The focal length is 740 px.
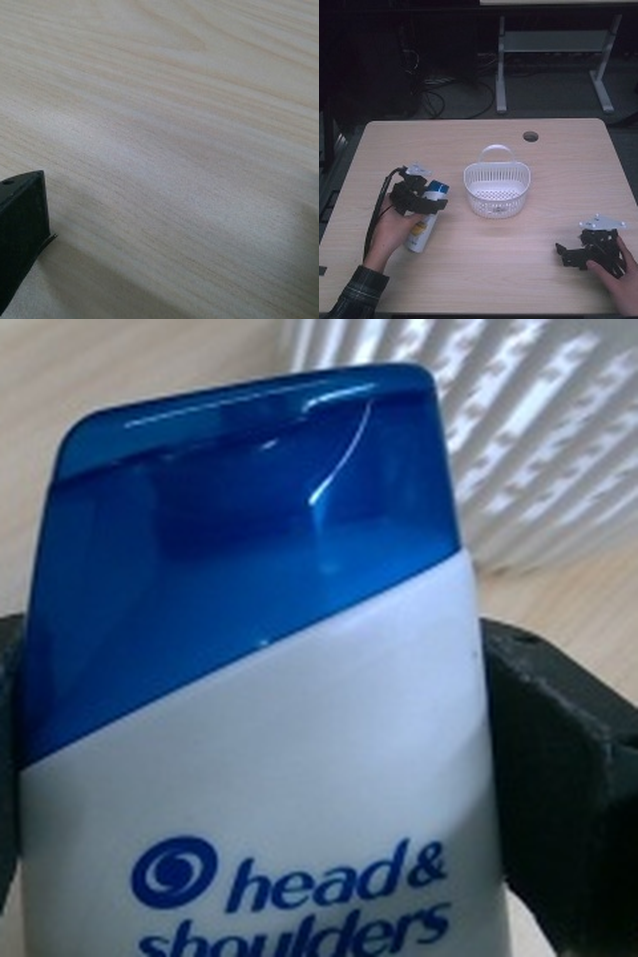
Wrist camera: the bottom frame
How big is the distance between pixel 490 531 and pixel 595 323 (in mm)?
62

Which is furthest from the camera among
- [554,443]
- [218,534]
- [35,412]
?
[35,412]

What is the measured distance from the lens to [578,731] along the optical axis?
80 mm

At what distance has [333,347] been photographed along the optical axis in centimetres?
15.3

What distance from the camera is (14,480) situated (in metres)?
0.181

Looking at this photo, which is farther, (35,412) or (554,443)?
(35,412)

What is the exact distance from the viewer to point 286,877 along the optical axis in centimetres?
7.7

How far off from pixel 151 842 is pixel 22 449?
14.4 cm

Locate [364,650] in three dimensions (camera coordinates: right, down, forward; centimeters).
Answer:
(0.4, 0.1, 7.7)

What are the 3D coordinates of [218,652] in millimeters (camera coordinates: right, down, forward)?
(-10, 2, 74)

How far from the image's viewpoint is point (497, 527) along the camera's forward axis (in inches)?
6.86

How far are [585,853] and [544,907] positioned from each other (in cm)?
1.0

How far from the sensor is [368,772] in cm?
7.8

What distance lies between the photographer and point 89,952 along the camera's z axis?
0.254 ft

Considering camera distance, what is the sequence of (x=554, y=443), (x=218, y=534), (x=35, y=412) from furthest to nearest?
(x=35, y=412) → (x=554, y=443) → (x=218, y=534)

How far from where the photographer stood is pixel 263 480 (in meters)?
0.074

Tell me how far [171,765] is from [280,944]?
22mm

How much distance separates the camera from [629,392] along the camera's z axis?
13.1 centimetres

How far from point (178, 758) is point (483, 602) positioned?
0.138m

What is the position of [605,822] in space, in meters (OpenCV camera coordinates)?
(0.027, 0.018, 0.077)

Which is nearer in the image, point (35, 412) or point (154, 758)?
point (154, 758)

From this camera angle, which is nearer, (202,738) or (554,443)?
(202,738)
